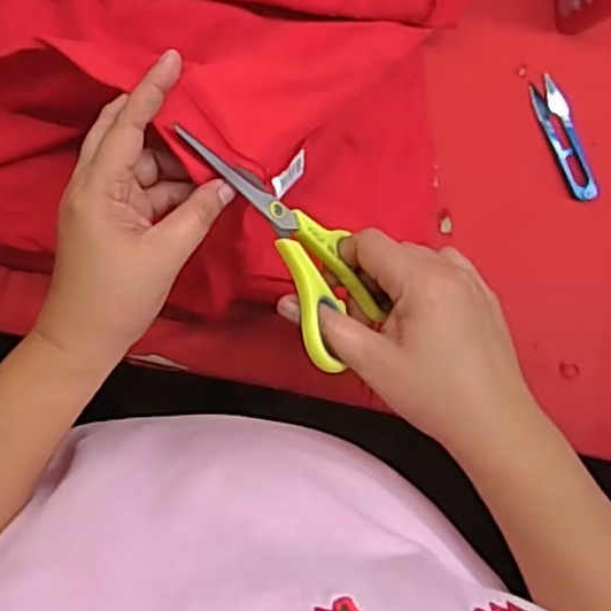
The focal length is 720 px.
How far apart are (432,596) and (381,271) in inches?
7.00

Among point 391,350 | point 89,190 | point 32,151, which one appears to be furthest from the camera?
point 32,151

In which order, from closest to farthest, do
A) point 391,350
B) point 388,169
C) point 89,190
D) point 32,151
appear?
point 89,190
point 391,350
point 32,151
point 388,169

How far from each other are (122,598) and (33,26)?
403 millimetres

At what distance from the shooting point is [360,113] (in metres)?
0.55

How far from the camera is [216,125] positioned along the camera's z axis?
15.73 inches

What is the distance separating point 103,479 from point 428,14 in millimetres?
393

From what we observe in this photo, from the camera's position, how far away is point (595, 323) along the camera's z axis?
0.63 metres

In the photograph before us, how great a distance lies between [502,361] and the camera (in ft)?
1.43

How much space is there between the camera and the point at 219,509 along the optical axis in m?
0.37

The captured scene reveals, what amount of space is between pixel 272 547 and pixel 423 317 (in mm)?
144

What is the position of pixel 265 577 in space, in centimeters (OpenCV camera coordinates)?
(-1.8, 10.3, 31.0)

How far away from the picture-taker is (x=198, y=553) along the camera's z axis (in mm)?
326

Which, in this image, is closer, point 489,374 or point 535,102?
point 489,374

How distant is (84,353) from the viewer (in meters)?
0.38

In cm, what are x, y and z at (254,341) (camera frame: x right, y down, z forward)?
(-4.4, 2.5, 60.2)

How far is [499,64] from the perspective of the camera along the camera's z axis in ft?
1.96

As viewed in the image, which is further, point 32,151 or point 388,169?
point 388,169

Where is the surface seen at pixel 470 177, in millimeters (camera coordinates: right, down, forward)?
(132, -108, 599)

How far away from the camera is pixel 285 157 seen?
46.4 centimetres

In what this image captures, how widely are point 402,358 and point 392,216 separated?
0.19 metres

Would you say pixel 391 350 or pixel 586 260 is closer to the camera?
pixel 391 350

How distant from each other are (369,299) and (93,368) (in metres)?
0.18
